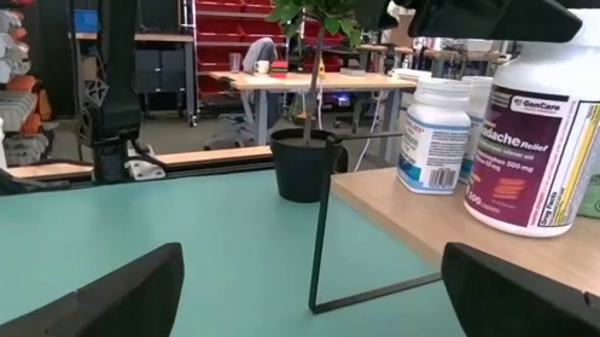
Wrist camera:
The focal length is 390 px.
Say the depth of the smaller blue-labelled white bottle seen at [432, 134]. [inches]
11.0 inches.
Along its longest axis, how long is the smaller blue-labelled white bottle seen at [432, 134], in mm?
84 millimeters.
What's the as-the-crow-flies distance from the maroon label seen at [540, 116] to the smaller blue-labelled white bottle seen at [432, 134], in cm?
6.9 centimeters.
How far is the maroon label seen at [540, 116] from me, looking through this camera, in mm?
223 millimeters.
